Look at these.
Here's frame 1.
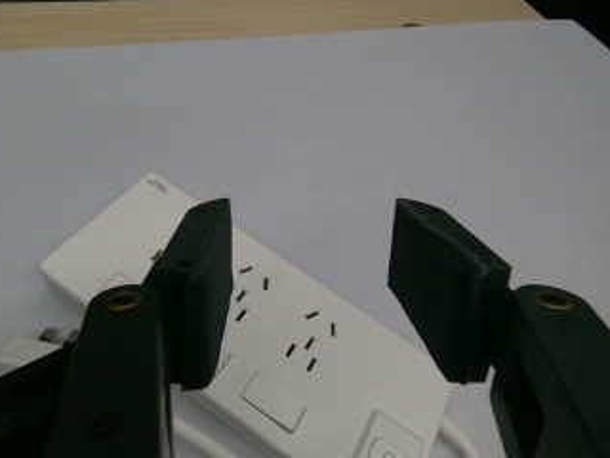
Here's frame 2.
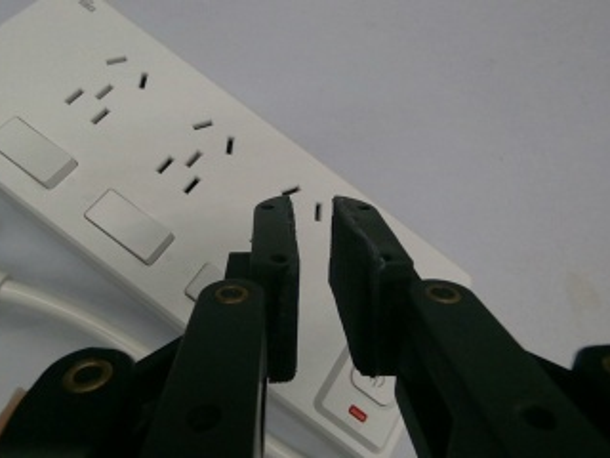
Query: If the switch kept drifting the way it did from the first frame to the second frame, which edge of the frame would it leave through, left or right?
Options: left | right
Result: left
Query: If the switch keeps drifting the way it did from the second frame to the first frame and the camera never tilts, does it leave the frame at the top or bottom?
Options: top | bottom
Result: bottom
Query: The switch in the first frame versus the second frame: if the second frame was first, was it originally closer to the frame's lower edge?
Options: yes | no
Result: no
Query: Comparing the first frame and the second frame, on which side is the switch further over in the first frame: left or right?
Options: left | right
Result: right
